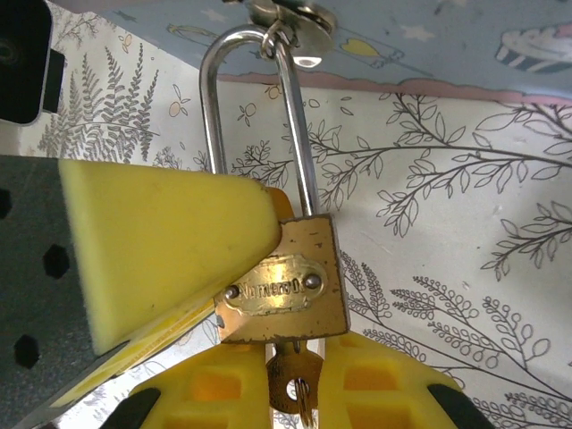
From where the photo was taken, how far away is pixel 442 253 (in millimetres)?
96

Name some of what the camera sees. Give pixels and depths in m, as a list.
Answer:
- padlock (281, 290): 0.072 m
- key (288, 374): 0.081 m

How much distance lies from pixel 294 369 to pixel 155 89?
16.4 cm

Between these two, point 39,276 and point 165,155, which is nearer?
point 39,276

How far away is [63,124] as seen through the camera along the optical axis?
0.826 feet

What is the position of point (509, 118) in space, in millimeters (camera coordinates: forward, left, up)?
(90, -58, 25)

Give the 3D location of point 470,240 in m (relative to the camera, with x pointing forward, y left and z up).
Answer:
(0.092, -0.049, -0.007)

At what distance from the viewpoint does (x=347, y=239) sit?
0.113 m

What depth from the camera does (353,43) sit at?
0.085m

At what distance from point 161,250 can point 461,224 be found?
0.077m

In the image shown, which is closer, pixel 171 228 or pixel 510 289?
pixel 171 228

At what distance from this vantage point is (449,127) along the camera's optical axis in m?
0.098

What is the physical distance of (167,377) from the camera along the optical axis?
0.068 metres

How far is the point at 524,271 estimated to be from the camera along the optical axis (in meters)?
0.085

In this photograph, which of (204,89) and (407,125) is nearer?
(204,89)

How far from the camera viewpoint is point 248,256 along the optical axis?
69mm

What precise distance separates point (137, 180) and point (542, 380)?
9.9 centimetres

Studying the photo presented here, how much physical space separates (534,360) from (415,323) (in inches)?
1.11
